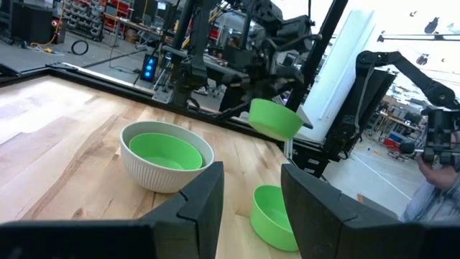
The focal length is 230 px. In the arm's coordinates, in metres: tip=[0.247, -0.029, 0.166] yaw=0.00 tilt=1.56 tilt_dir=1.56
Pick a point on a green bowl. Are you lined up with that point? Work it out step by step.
Green bowl: pixel (167, 152)
Where the gripper would land if it went straight down: below the image
Error right in the image ≈ -0.074 m
Error up in the image ≈ 0.297 m
Image right, in the arm's axes = (cos(yaw), sin(yaw)) = (cos(0.00), sin(0.00)) = (1.000, 0.000)
Image up, in the arm's axes = (-sin(yaw), cos(yaw)) = (0.000, 1.000)
Move = error right * image right + error up * image up = -0.074 * (1.000, 0.000) + 0.297 * (0.000, 1.000) = (-0.074, 0.297) m
Target = tip + move = (0.247, -0.029) + (-0.074, 0.297) = (0.173, 0.268) m
Distance to move = sqrt((-0.074)^2 + 0.297^2) = 0.306 m
Lined up (within 0.02 m)? 0.306 >= 0.02, so no
